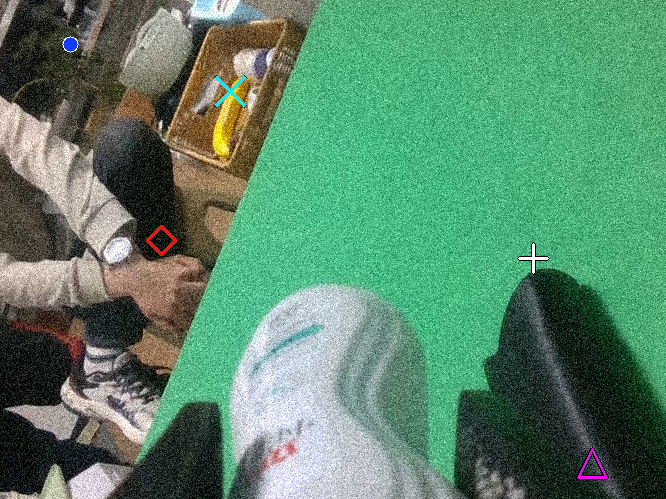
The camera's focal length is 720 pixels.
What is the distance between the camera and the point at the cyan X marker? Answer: Around 98.4 cm
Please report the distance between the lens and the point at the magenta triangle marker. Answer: Around 31.4 cm
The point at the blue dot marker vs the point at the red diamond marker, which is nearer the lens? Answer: The point at the red diamond marker
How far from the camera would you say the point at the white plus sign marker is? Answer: Around 40.2 cm
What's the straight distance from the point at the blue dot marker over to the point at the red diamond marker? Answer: Around 161.7 cm
